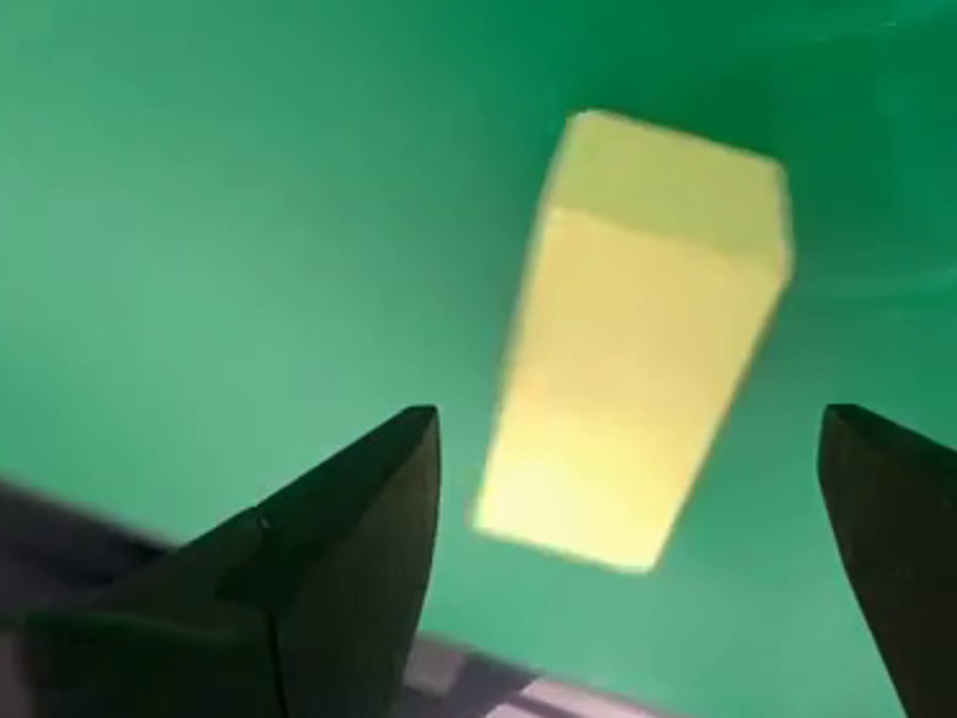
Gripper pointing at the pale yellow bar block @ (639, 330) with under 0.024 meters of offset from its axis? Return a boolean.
true
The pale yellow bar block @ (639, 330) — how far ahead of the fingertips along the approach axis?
around 0.6 centimeters
